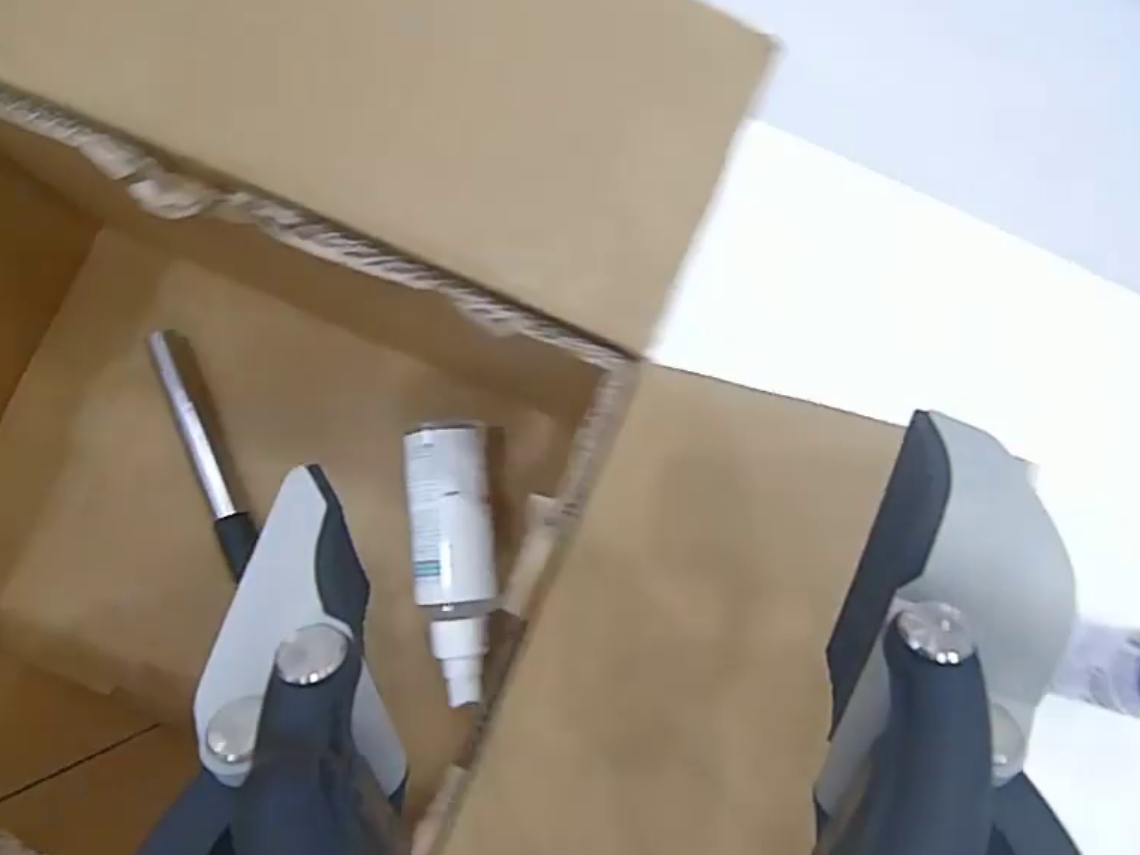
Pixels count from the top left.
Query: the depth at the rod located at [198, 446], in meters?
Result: 0.358 meters
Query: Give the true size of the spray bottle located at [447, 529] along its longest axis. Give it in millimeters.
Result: 134 millimeters
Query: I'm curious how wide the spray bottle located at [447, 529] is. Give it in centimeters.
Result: 3.8 centimeters
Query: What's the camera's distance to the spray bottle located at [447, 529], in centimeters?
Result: 34.1 centimeters
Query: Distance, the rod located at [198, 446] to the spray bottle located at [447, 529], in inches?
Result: 5.3 inches
